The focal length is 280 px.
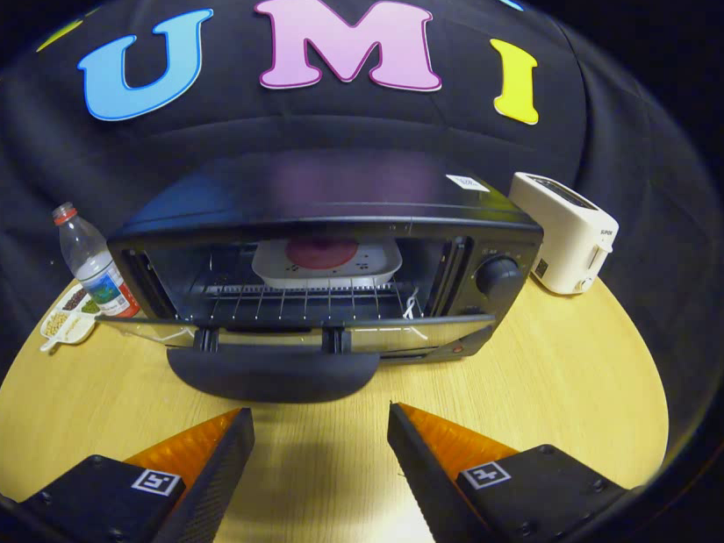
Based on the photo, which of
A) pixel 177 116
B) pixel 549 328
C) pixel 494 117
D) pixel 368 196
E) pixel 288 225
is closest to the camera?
pixel 288 225

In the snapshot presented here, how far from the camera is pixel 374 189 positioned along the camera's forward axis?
198 millimetres

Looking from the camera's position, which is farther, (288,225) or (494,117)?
(494,117)

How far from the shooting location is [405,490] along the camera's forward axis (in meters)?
0.165

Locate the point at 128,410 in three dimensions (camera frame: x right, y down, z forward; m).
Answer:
(-0.250, 0.173, 0.190)

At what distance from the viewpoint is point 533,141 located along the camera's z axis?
1.945ft

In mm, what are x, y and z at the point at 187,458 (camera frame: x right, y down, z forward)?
(-64, 83, 69)

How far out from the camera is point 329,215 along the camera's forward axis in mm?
156

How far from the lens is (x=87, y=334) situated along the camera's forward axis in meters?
0.243

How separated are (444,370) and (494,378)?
62 millimetres

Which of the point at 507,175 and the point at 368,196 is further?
the point at 507,175

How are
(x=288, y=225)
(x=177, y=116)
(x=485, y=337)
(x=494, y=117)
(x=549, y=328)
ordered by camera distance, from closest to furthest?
(x=288, y=225)
(x=485, y=337)
(x=549, y=328)
(x=177, y=116)
(x=494, y=117)

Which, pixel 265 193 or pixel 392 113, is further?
pixel 392 113

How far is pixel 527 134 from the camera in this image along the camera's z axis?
578 millimetres

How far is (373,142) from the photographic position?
1.831 feet

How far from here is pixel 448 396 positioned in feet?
0.827

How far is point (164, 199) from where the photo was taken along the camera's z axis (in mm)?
191

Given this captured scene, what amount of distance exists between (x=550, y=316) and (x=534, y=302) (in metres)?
0.036

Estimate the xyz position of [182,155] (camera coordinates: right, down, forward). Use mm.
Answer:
(-372, -301, 472)

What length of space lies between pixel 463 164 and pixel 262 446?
28.91 inches

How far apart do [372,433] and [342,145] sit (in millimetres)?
585

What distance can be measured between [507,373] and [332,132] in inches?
22.65

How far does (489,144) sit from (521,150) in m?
0.120
